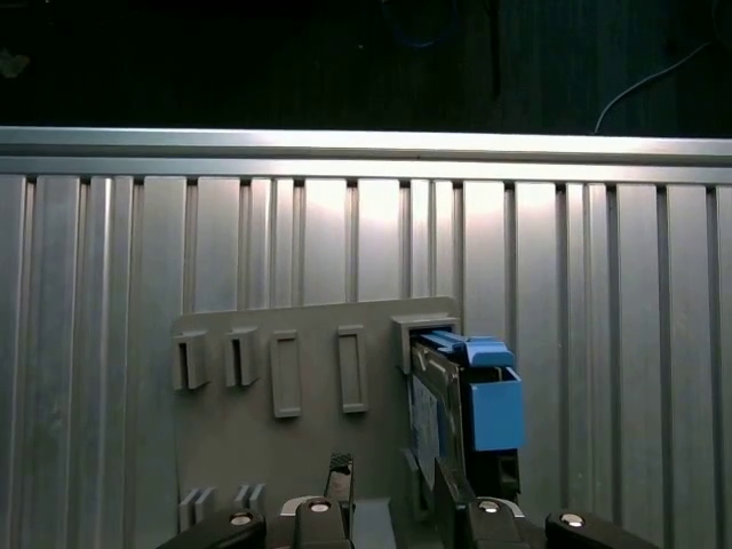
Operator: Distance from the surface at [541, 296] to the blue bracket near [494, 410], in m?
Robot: 0.185 m
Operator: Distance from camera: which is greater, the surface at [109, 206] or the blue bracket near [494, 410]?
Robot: the surface at [109, 206]
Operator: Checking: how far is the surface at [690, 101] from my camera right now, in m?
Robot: 1.185 m
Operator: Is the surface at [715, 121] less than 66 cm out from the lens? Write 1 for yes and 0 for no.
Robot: 0
